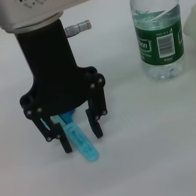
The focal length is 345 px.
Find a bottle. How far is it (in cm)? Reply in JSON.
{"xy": [159, 23], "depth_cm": 41.1}
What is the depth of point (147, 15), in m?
0.409
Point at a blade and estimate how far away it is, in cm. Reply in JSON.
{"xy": [82, 144], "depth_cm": 39.6}
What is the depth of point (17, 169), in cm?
39.6
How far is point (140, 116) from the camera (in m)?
0.422
